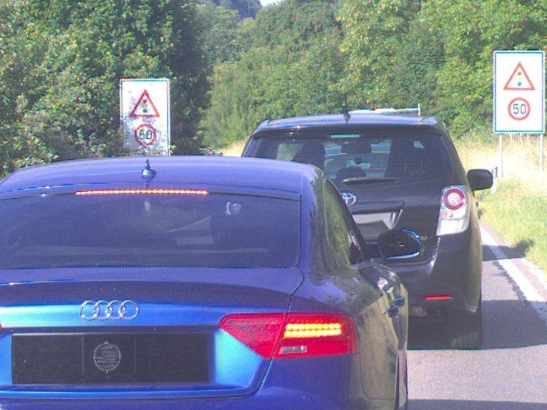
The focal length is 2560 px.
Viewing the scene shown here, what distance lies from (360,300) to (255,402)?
554 mm

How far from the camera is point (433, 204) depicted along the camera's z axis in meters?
16.7

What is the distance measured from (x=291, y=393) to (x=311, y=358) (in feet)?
0.50

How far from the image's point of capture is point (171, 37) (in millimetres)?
71756

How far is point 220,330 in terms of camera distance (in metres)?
8.13

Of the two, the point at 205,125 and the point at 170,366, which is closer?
the point at 170,366

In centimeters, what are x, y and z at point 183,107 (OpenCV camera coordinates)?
(-231, -250, 6603)

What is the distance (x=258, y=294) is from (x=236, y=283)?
106 millimetres

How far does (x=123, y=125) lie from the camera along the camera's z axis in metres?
68.0

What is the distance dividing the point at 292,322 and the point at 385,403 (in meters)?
0.40

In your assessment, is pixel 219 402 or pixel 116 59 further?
pixel 116 59

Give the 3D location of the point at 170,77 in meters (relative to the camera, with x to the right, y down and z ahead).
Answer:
(-2.67, -3.27, 66.19)

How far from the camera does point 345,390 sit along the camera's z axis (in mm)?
8202

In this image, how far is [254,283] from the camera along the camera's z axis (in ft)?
27.1

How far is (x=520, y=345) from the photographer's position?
1796cm

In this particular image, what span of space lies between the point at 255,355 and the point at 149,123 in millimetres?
58115

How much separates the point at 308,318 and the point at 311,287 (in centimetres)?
11

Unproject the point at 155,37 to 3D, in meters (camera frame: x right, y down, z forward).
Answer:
(-3.27, -4.60, 70.93)

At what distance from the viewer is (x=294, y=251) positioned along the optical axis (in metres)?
8.22

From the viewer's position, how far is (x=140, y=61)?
69.8 metres

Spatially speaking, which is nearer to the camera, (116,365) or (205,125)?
(116,365)
